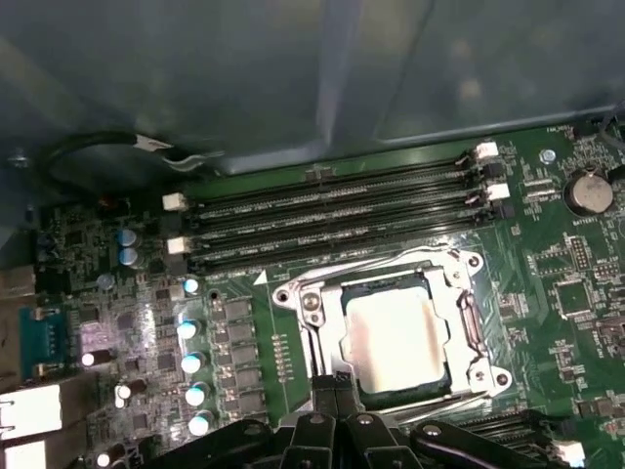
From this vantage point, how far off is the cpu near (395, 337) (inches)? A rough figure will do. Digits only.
7
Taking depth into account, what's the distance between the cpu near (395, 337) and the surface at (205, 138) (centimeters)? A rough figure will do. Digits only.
12
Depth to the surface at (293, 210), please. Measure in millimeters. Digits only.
189
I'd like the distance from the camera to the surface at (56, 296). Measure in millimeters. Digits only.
178
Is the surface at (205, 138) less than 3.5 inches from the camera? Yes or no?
no
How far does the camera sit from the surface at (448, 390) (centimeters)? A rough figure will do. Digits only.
17
